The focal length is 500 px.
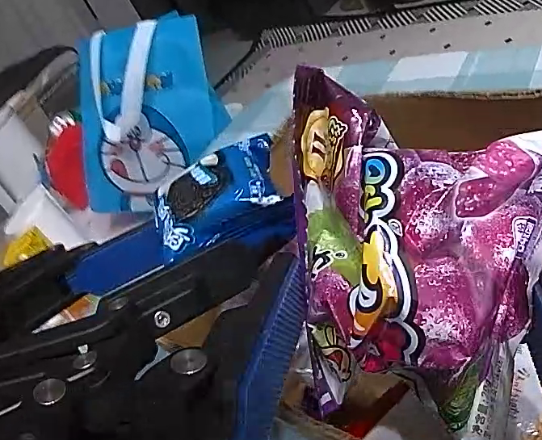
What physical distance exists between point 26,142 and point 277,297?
37.73 inches

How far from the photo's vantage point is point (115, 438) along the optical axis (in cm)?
7.6

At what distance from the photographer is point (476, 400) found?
0.330 ft

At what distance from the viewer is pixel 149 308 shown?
5.65 inches

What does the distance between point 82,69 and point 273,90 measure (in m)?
0.283

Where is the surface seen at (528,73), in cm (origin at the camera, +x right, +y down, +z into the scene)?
(20.5, -11.7, 34.8)

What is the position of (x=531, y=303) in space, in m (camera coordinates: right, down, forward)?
(0.055, 0.020, 0.096)

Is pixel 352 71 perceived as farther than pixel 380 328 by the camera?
Yes

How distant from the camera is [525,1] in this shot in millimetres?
1328

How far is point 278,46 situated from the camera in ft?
6.939

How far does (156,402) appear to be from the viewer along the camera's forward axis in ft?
0.250

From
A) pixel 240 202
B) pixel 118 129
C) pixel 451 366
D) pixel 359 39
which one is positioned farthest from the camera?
pixel 359 39

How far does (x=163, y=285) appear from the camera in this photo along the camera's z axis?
149 millimetres

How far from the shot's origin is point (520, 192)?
0.324 feet

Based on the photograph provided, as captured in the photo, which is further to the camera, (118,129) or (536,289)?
(118,129)

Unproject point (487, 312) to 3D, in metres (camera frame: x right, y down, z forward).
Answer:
(0.045, 0.021, 0.097)

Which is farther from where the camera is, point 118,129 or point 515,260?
point 118,129

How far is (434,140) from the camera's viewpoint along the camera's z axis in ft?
0.742

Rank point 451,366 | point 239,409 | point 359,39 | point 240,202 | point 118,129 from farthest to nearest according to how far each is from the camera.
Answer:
point 359,39 > point 118,129 > point 240,202 > point 451,366 > point 239,409

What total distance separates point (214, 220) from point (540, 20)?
143.3 cm

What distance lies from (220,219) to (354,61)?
158.8cm

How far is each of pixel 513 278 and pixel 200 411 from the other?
6.9cm

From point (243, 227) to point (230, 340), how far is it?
0.091 meters
